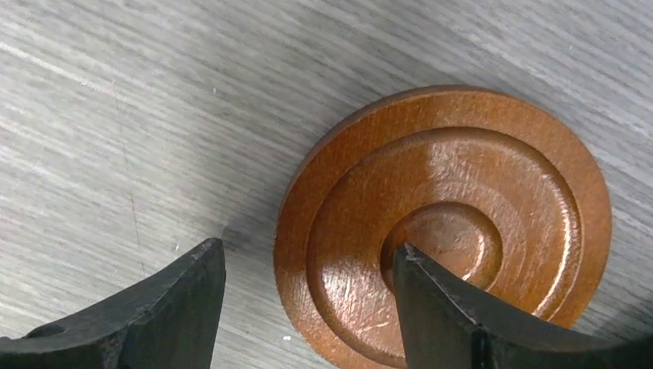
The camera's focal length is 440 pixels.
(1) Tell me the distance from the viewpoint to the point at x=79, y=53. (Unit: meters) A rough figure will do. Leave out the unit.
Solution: 0.13
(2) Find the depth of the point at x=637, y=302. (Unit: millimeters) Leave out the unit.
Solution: 165
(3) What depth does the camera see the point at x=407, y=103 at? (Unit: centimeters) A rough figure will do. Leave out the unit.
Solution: 13
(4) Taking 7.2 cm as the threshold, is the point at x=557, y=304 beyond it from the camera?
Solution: Yes.
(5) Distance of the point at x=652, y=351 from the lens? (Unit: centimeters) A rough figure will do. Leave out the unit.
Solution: 4
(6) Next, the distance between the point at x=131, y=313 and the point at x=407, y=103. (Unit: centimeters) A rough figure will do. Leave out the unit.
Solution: 9
